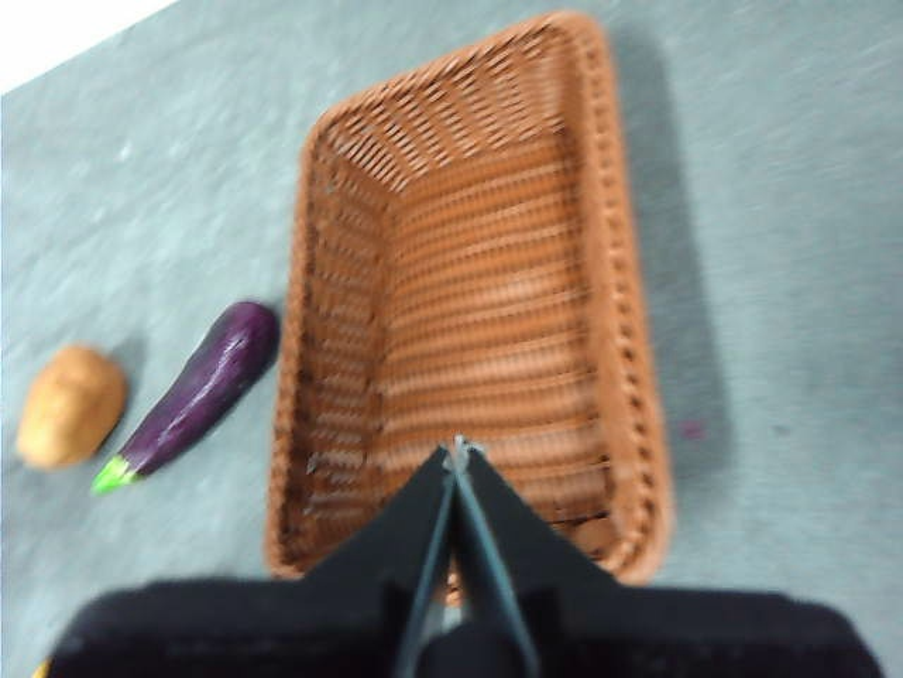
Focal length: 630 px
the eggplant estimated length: 16.6 cm.
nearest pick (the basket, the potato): The basket.
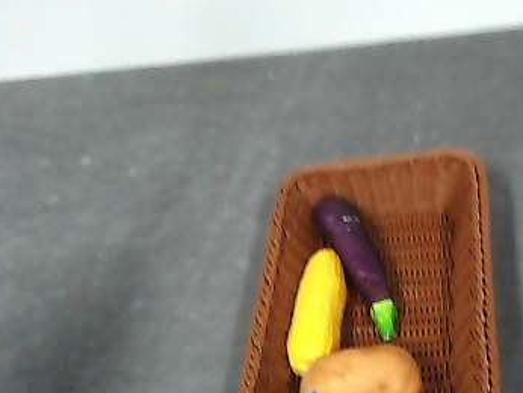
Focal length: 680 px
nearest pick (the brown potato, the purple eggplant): The brown potato.
